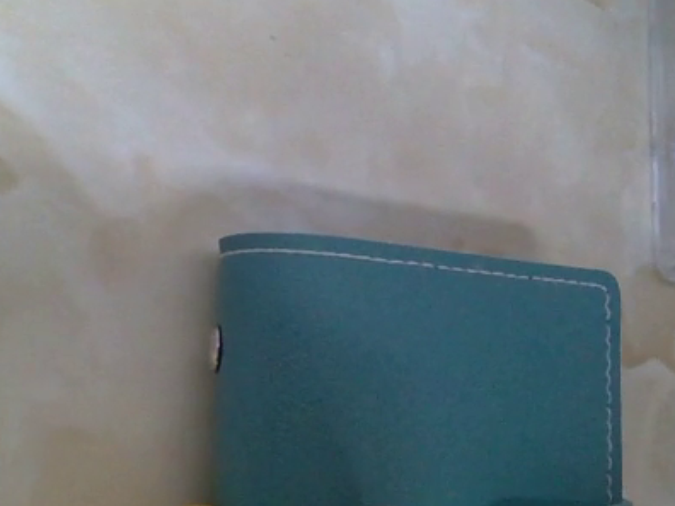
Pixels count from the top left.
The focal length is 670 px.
### What is the distance between the camera and the surface at (181, 34)?
roughly 103 millimeters

### What is the distance between the camera and the surface at (406, 283)?
roughly 100 millimeters

### What is the distance between the camera and the surface at (126, 123)?
roughly 96 millimeters

### What is the distance between the camera and the surface at (195, 469)?
roughly 95 millimeters

